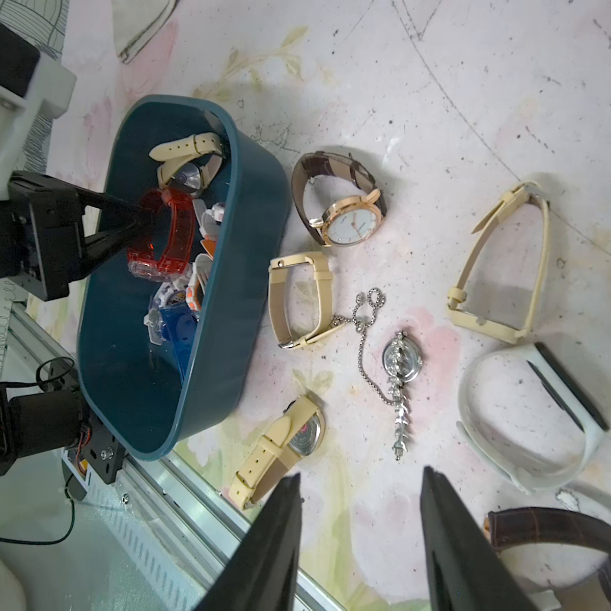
Reaching the brown leather watch at (572, 533) means the fingers travel 9.4 cm to the right, 6.5 cm down and 3.0 cm forward.
According to the wrist camera, the brown-strapped white-dial watch at (345, 212) sits relative to the claw's center line at 4.0 cm up.
Centering the tool tip on the brown-strapped white-dial watch at (345, 212) calls for a sideways translation of 0.9 cm to the left.
Along the tool axis, the brown-strapped white-dial watch at (345, 212) sits beyond the tool tip by 14.0 cm.
